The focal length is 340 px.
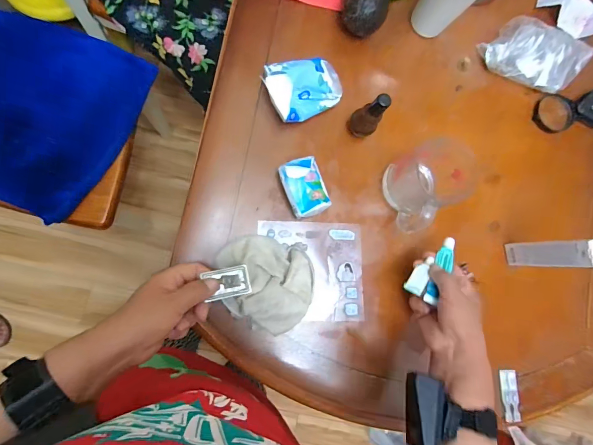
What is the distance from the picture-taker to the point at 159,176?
3.836ft

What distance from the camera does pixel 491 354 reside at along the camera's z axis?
1.731 feet

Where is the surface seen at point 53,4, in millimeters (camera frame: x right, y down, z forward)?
(-739, -659, 970)

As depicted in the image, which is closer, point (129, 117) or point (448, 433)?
point (448, 433)

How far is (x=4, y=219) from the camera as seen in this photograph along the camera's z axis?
3.336ft

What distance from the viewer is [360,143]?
508 mm

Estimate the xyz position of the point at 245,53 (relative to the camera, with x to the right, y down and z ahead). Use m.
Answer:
(-0.076, -0.248, 0.491)

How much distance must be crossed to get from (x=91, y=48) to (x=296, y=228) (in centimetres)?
60.7

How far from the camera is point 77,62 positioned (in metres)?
0.686

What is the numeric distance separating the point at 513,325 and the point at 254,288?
0.411m

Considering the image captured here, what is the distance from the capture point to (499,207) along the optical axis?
0.543 m

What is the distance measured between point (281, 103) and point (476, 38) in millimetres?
353

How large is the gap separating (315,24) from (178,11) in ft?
1.498

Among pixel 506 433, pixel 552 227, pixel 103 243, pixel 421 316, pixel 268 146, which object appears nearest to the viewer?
pixel 421 316

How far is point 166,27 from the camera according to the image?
0.787m

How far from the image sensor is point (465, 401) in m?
0.363

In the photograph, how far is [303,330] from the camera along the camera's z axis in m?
0.464

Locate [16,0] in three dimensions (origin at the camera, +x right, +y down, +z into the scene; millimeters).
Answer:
(-816, -645, 924)

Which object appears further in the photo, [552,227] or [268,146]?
[552,227]

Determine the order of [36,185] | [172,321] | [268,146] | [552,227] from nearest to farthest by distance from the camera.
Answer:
1. [172,321]
2. [268,146]
3. [552,227]
4. [36,185]

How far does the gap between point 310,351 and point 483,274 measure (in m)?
0.299

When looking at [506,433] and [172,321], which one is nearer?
[172,321]

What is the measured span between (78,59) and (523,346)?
978 millimetres
